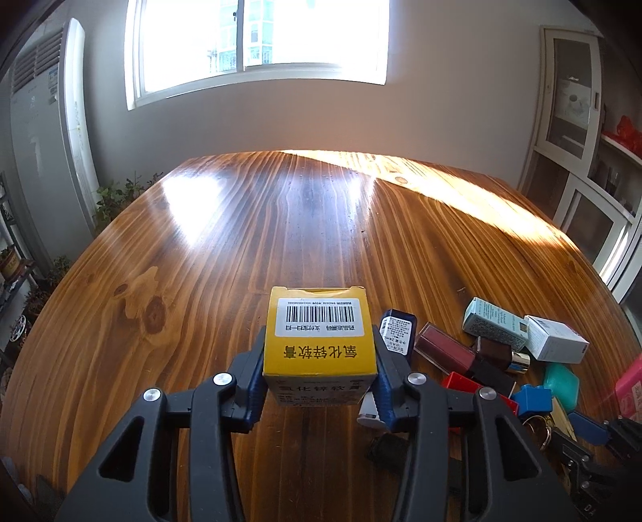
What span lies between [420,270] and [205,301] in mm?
217

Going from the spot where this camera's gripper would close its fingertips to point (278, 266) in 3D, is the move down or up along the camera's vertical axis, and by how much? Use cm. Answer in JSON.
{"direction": "up", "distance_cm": 3.6}

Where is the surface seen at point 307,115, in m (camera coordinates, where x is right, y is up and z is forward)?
(-0.042, 0.687, 0.960)

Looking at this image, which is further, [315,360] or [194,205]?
[194,205]

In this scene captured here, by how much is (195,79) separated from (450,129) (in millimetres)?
1329

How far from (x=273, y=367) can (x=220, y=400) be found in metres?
0.023

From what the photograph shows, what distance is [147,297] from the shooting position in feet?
0.668

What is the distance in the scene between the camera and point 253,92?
88.5 centimetres

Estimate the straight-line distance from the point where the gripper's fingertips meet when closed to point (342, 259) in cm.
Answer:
13.5

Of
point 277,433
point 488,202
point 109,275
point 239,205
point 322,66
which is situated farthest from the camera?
point 322,66

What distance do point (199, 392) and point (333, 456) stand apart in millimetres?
101

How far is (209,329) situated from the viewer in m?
0.183

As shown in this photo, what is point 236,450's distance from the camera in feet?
0.376

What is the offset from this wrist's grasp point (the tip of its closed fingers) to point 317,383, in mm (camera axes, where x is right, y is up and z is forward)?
(1, -9, -44)

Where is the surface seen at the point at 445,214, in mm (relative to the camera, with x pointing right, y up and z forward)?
(205, 86, 350)

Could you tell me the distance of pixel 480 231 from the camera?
1.044 ft

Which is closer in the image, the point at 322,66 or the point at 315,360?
the point at 315,360

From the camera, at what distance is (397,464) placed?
0.092m

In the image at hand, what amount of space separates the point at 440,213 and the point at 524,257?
15.7cm

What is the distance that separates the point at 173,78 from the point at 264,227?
1.340 metres

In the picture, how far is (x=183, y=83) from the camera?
34.13 inches

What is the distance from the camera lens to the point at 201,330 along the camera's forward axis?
18.2 cm

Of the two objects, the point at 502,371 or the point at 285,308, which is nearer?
the point at 285,308

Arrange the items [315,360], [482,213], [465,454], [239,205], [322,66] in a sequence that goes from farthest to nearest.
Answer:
[322,66] > [482,213] > [239,205] > [315,360] > [465,454]

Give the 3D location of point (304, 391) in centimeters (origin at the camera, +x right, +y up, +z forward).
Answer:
(-0.5, -5.1, 9.2)

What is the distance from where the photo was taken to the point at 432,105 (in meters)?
0.877

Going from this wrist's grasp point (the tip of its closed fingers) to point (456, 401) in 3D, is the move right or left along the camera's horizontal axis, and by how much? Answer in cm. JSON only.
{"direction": "right", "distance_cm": 4.7}
